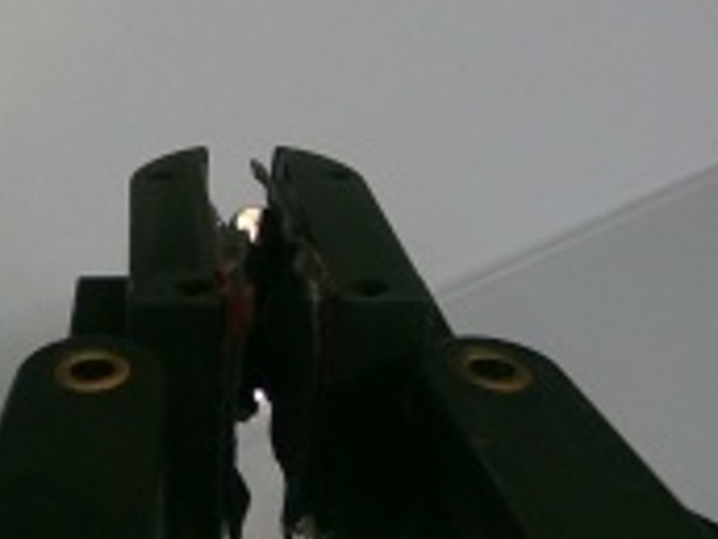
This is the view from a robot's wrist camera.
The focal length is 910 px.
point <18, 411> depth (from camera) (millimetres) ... 65
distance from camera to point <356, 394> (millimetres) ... 82
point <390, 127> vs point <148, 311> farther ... point <390, 127>
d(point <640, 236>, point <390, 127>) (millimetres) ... 60
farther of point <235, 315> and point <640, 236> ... point <640, 236>
